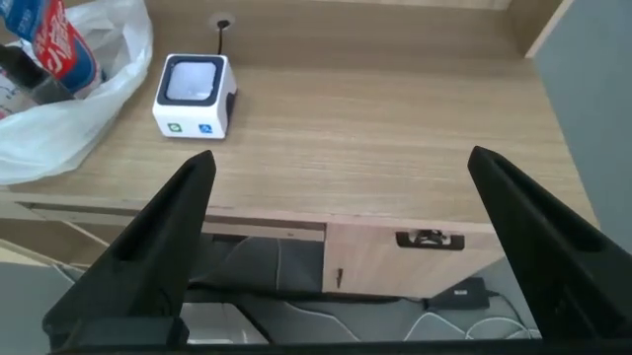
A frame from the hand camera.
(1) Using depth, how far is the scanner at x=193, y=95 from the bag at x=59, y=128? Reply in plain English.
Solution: Estimated: 18 centimetres.
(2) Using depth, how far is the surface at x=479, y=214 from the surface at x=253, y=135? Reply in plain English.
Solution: Estimated: 34 centimetres.
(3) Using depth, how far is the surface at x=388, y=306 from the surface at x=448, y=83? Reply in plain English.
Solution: Estimated: 81 centimetres.
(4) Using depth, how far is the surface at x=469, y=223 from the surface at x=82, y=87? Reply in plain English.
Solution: Estimated: 60 centimetres.
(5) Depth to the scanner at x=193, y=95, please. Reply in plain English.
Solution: 45 centimetres, roughly.
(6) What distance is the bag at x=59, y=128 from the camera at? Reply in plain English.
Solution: I'd estimate 42 centimetres.
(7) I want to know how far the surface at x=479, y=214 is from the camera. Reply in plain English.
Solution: 43 centimetres.
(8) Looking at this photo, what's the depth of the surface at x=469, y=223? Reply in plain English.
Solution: I'd estimate 42 centimetres.
